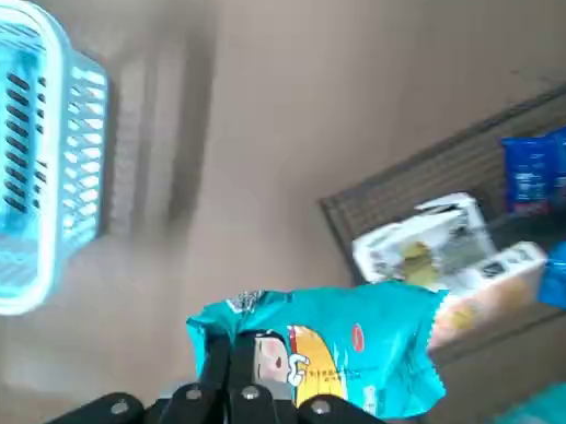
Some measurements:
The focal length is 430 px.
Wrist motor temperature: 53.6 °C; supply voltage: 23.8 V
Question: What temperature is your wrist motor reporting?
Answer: 53.6 °C

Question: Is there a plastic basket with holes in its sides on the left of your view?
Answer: Yes, there is.

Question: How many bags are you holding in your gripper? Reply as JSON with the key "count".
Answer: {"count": 1}

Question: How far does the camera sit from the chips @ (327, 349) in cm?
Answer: The camera sees the chips @ (327, 349) at a depth of 15.3 cm.

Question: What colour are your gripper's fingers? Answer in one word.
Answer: Black

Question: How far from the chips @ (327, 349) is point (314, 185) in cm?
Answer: Point (314, 185) and the chips @ (327, 349) are 43.4 cm apart.

